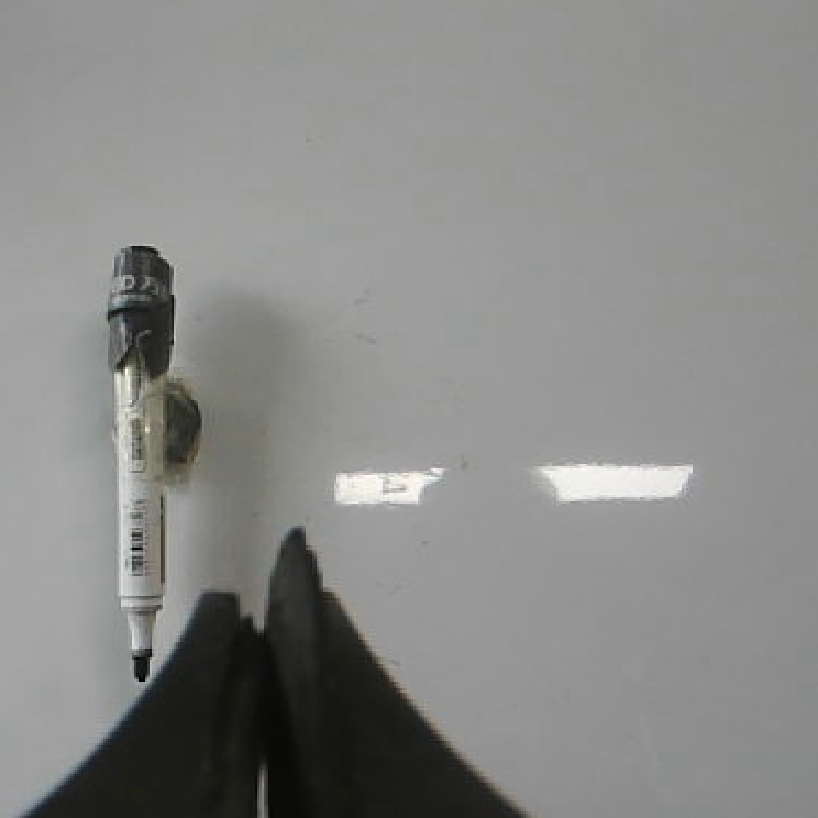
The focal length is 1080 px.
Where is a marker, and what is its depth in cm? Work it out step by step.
Pixel: (141, 458)
Opposite edges: (139, 247), (139, 678)
Apparent size = 678 - 247 = 431 px
Physical size ~ 13.5 cm
Depth = focal length * physical size / apparent size = 1080 * 13.5 / 431 = 33.8 cm
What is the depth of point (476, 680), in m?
0.353
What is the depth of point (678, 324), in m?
0.371
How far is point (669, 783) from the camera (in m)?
0.350
